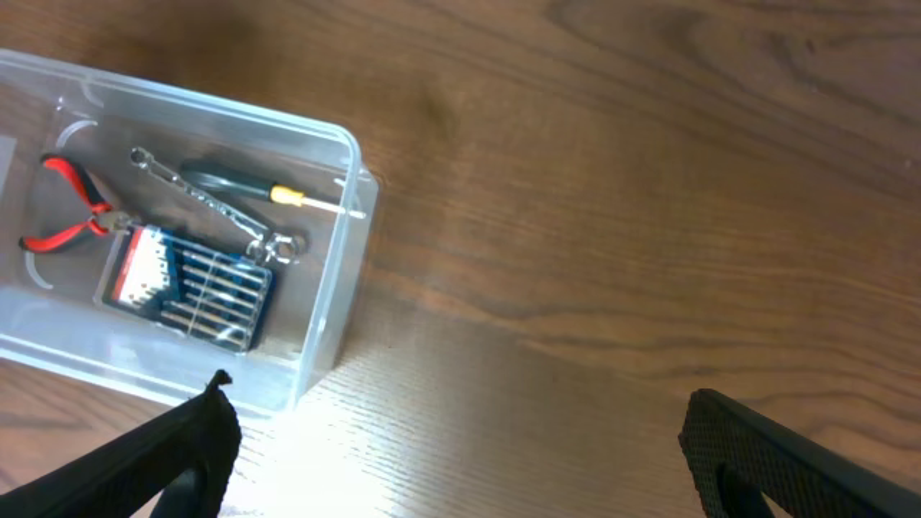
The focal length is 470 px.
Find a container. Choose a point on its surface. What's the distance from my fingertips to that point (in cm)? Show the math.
Where the fingertips would meet: pixel (455, 428), depth ≈ 9.5 cm
Container: pixel (81, 112), depth ≈ 39.8 cm
Forward = object depth − fingertip depth = 39.8 − 9.5 = 30.3 cm
Right of the fingertips ≈ -32.3 cm
Down from the fingertips ≈ -15.9 cm
Distance = √(forward² + right² + down²) = √(30.3² + (-32.3)² + (-15.9)²) = 47.1 cm
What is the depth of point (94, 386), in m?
0.383
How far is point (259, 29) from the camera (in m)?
0.390
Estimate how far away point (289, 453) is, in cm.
36.8
